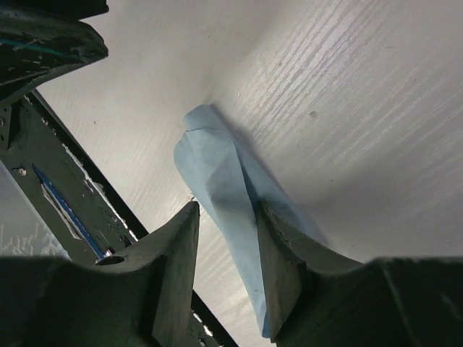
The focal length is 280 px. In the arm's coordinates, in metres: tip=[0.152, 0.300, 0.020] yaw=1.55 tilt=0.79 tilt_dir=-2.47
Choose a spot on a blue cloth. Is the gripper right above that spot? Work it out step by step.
Blue cloth: at (217, 163)
Spot straight below the gripper: (234, 202)
Offset right in the picture ~ -0.009 m
Offset up in the picture ~ 0.021 m
Picture right, in the arm's axes = (cos(yaw), sin(yaw)) = (cos(1.55), sin(1.55)) = (0.021, 1.000)
Picture up, in the arm's axes = (-sin(yaw), cos(yaw)) = (-1.000, 0.021)
Move = offset right * picture right + offset up * picture up = -0.009 * (0.021, 1.000) + 0.021 * (-1.000, 0.021) = (-0.021, -0.009) m
Goal = tip + move = (0.152, 0.300) + (-0.021, -0.009) = (0.131, 0.291) m
Distance to move = sqrt((-0.021)**2 + (-0.009)**2) = 0.023 m
Lined up (within 0.02 m)? 0.023 >= 0.02, so no
